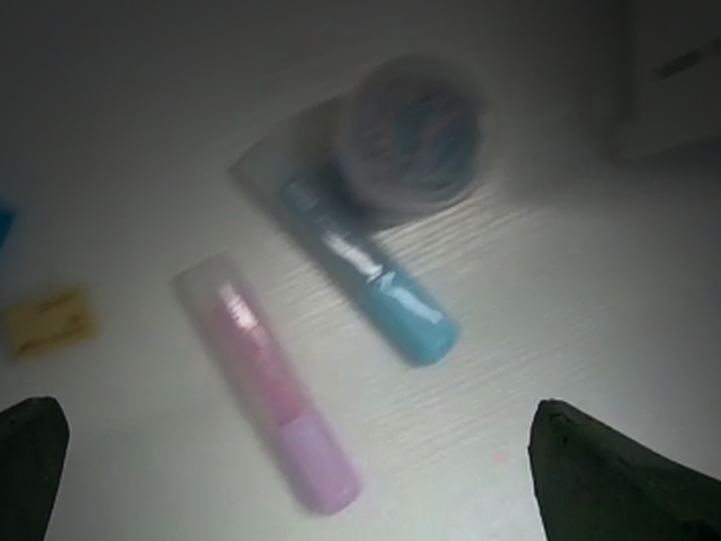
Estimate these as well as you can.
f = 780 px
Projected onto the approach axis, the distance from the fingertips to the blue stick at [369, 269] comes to 14 cm.
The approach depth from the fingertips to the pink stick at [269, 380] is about 10 cm.
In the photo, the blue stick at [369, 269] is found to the right of the gripper.
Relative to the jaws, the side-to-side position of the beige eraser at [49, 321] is 10 cm left.
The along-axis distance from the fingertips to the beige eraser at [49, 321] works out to 11 cm.
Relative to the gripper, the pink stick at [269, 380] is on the left.
